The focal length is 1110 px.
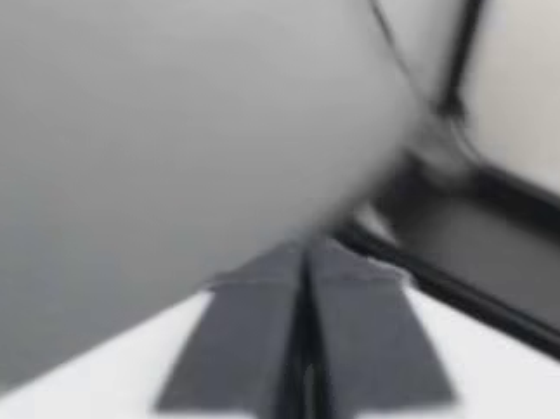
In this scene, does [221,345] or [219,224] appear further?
[219,224]

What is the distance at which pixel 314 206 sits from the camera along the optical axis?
77.9cm

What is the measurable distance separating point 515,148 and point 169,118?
0.474 meters

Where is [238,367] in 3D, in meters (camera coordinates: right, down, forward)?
(-0.003, 0.011, 0.079)

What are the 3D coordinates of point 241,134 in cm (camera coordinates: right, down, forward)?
(-2.2, -4.4, 64.2)

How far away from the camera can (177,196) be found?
608 mm

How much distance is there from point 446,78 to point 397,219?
0.124 m

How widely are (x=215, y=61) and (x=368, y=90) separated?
213 mm

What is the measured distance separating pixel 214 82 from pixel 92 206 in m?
0.101

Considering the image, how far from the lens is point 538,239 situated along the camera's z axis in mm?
860

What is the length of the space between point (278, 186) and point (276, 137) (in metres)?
0.042

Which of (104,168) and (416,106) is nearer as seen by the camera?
(104,168)

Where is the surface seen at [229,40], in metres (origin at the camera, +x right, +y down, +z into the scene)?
(-0.026, -0.089, 0.586)

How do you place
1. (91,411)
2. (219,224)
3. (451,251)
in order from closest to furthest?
1. (91,411)
2. (219,224)
3. (451,251)

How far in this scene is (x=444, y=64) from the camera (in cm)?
88.0

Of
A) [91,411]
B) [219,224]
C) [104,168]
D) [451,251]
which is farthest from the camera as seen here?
[451,251]

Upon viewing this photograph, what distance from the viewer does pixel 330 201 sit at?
80.1 centimetres

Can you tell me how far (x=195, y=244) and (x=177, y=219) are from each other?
0.111 feet

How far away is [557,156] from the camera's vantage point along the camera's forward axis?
0.961m

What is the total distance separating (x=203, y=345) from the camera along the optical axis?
0.084 metres

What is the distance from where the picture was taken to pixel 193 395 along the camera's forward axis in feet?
0.242

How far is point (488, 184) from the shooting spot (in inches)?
35.47
